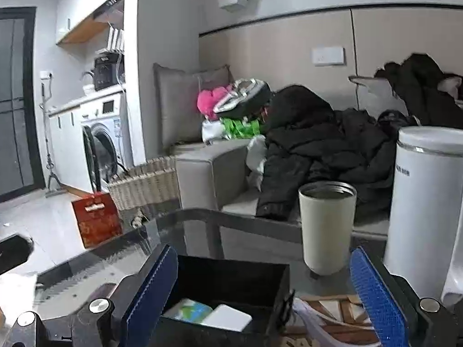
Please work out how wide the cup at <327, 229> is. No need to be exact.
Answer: ~8 cm
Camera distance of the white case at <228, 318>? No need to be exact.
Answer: ~29 cm
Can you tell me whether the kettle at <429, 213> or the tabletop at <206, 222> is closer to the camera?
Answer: the kettle
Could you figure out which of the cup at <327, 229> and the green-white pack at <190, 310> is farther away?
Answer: the cup
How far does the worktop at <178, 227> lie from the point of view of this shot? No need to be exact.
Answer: ~66 cm
